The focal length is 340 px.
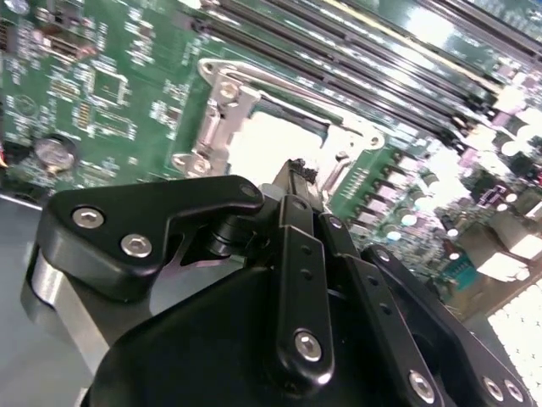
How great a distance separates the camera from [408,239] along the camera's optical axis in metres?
0.222

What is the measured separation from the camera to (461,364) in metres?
0.085

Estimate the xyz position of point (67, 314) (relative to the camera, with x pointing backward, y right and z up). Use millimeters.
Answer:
(-73, -45, -25)

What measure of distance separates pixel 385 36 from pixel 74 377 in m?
0.207

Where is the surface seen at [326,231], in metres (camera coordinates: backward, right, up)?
(-0.121, 0.020, -0.011)

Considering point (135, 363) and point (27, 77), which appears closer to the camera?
point (135, 363)

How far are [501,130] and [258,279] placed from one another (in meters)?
0.167

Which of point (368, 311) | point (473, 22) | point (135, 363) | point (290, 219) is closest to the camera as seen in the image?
point (135, 363)

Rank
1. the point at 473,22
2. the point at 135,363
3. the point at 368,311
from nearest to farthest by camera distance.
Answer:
the point at 135,363, the point at 368,311, the point at 473,22

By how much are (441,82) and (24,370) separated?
0.230 metres

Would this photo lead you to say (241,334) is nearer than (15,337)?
Yes

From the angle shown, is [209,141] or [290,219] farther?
[209,141]

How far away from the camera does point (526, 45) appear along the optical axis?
0.145 m

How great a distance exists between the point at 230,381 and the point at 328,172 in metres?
0.143

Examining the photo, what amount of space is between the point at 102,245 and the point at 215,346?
0.031 meters

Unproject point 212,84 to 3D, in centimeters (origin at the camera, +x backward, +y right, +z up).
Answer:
(-16.5, -2.8, 5.7)

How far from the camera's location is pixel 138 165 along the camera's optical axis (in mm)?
196

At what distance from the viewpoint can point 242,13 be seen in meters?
0.145

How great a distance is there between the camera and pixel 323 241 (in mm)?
118

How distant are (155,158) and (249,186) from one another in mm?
95

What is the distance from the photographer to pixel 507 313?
0.198m

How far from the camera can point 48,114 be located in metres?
0.178

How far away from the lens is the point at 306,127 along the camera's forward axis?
0.565 feet
